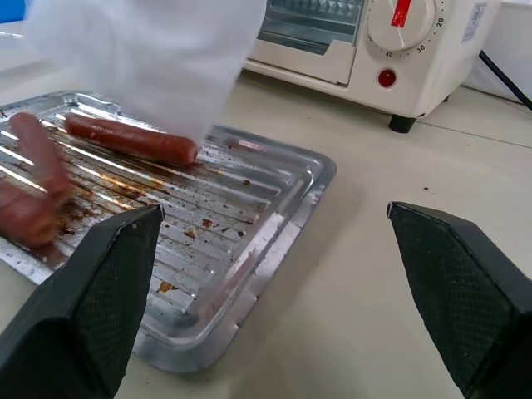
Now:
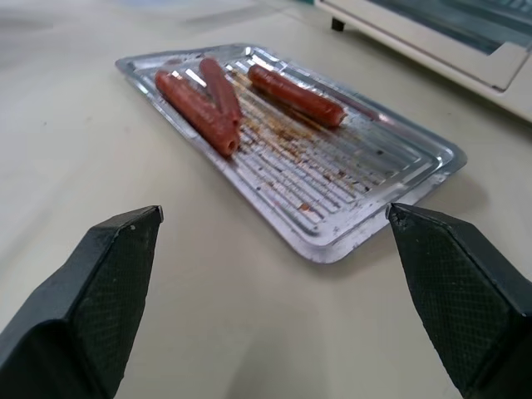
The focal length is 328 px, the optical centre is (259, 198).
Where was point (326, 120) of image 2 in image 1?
[177, 161]
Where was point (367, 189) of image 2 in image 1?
[241, 233]
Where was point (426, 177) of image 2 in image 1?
[301, 199]
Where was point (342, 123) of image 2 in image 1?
[198, 159]
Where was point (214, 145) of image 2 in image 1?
[12, 238]
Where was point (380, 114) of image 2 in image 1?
[238, 139]
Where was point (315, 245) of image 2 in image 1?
[185, 345]
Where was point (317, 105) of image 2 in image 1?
[163, 145]
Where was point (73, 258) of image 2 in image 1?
on the gripper
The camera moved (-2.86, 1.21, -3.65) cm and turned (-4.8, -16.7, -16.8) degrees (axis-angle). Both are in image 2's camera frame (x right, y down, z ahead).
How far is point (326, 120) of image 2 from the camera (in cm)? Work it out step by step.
Same point in image 1: (177, 161)
Lens distortion: small
Without the rotation = (177, 161) rotated by (4.8, 16.7, 16.8) degrees = (290, 126)
Disparity in x = 290 - 326 = -36 px
Pixels from centre = 290 - 259 = 31 px
Depth = (focal length * move right - pixels from centre * move ahead) / disparity = (328 * (-2.86) - 31 * (-3.65)) / (-36) = (-938.08 - (-113.15)) / (-36) = -824.93 / (-36) = 22.9 cm
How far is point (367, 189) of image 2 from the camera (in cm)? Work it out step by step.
Same point in image 1: (241, 233)
Lens distortion: small
Without the rotation = (241, 233) rotated by (4.8, 16.7, 16.8) degrees = (331, 213)
Disparity in x = 331 - 367 = -36 px
Pixels from centre = 331 - 259 = 72 px
Depth = (focal length * move right - pixels from centre * move ahead) / disparity = (328 * (-2.86) - 72 * (-3.65)) / (-36) = (-938.08 - (-262.8)) / (-36) = -675.28 / (-36) = 18.8 cm
